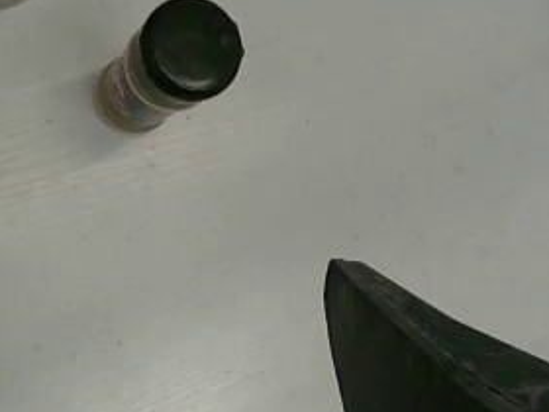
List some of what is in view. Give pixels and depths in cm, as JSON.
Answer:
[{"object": "slim bottle", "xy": [171, 61], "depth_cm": 28.8}]

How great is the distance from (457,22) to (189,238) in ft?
0.68

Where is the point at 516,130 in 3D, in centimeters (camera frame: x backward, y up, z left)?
(-48.2, 4.5, -14.0)

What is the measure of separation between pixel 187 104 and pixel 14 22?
12.4 cm

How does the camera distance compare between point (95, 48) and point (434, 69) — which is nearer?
point (95, 48)

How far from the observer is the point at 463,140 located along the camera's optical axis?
46.7 cm

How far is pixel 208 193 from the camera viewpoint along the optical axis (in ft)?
1.32

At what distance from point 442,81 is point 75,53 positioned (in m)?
0.21

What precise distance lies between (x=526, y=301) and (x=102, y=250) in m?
0.25

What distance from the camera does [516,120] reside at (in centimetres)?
48.3

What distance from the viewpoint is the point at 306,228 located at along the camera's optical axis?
42.4 cm

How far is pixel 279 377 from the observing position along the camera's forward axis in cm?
41.3

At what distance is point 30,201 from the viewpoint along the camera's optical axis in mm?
365

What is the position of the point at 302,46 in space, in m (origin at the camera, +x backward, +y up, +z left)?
(-0.430, 0.088, -0.014)

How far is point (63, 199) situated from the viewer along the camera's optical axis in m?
0.37

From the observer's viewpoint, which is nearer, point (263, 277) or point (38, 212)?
point (38, 212)

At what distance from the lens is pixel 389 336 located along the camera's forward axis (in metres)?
0.12

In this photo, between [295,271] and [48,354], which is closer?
[48,354]
